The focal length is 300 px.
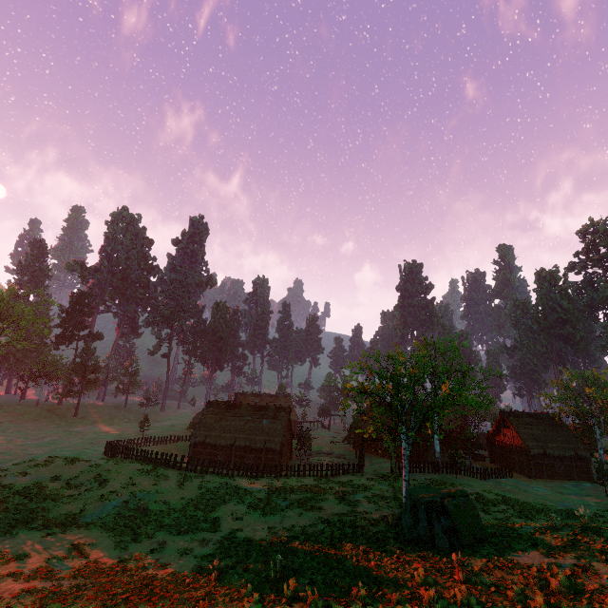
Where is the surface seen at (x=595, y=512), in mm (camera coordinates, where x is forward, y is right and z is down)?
(24297, 23272, 16666)

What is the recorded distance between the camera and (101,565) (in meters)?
14.4

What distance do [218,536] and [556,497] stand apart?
35.2 m

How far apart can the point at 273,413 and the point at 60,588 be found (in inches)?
1261

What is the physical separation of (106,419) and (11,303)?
90.7 feet

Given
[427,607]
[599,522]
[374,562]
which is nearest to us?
[427,607]

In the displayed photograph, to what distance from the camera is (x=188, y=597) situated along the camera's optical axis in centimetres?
1087

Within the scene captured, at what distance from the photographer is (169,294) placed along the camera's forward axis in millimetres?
78500

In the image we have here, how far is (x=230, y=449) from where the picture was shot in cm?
3975

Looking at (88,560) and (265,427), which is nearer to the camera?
(88,560)

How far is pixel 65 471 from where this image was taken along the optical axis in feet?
83.7

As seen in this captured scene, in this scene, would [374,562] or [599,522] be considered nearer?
[374,562]

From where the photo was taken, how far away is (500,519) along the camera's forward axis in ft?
68.7

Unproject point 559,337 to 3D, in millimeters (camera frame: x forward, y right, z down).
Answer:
(78250, 65657, 8681)

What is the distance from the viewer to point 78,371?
60531 millimetres

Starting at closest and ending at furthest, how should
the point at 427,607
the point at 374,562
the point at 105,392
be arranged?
the point at 427,607 < the point at 374,562 < the point at 105,392

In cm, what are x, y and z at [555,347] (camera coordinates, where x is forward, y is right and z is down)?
(7888, 6520, 1122)

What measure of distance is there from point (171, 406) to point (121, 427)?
20.6m

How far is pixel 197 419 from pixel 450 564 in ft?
155

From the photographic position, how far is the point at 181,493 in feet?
79.0

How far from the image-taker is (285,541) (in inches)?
646

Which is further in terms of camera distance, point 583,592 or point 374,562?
point 374,562

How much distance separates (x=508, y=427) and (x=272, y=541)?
42.0 metres
